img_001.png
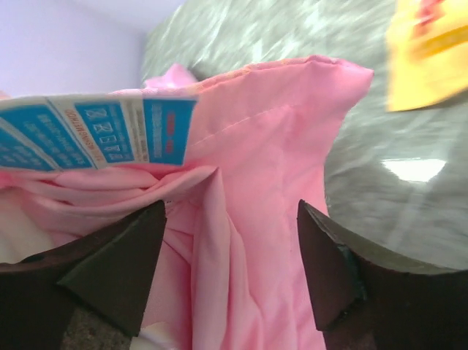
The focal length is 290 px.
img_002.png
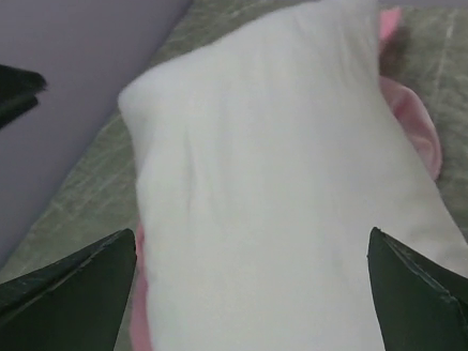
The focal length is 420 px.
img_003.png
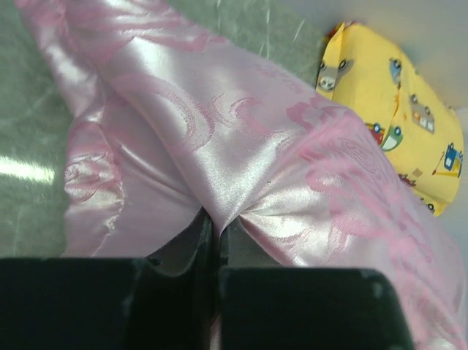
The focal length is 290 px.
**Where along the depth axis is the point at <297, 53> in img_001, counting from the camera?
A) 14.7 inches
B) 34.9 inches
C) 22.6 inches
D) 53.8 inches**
A

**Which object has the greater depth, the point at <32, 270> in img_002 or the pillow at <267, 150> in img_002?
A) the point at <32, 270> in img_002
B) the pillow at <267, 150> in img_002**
A

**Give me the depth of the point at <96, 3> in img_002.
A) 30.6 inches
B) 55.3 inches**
A

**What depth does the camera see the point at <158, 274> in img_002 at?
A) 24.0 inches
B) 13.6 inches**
B

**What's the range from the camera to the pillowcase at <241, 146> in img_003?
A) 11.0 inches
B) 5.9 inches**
B

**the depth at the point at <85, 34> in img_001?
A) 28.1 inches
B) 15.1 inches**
A

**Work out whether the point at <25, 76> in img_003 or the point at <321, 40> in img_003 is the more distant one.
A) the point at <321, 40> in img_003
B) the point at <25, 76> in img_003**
A

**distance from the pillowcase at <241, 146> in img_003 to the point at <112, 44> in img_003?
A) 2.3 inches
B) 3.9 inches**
B

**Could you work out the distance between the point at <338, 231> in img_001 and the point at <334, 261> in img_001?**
0.6 inches

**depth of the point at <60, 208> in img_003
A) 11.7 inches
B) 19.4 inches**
A

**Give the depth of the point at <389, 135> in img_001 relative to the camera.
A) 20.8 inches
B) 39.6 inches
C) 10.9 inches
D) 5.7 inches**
C

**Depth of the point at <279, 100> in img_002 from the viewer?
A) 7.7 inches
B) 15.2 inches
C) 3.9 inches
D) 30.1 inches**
B

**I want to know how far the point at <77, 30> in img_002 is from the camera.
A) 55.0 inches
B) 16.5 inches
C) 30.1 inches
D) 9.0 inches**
C

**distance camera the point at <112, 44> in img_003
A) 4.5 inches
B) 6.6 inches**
B

